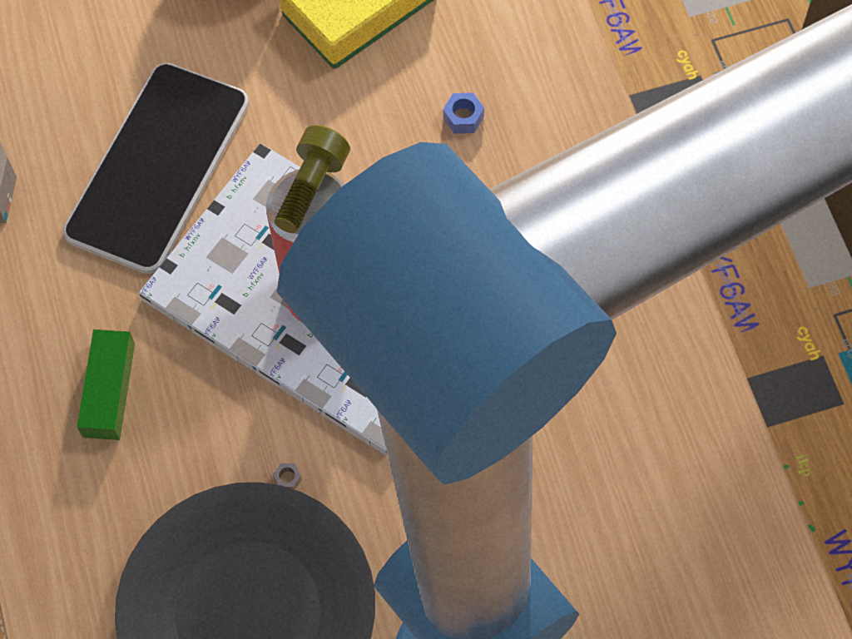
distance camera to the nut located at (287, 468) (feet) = 4
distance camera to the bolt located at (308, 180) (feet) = 3
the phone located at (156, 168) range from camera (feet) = 4
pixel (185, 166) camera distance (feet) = 4
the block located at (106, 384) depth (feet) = 4
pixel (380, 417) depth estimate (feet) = 2
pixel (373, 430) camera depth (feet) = 4
